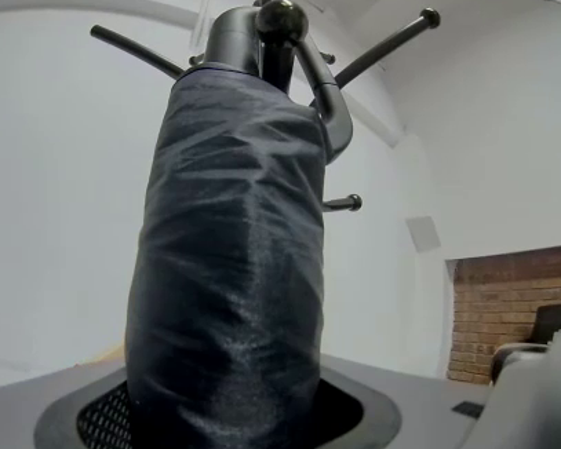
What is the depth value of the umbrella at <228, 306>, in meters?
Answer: 0.050
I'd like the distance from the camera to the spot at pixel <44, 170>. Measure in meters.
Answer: 0.257
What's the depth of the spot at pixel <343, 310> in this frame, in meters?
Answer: 0.718
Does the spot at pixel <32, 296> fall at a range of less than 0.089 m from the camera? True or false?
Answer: false
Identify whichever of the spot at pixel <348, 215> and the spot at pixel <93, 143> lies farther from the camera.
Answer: spot at pixel <348, 215>
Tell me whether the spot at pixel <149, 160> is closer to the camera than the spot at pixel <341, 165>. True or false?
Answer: true
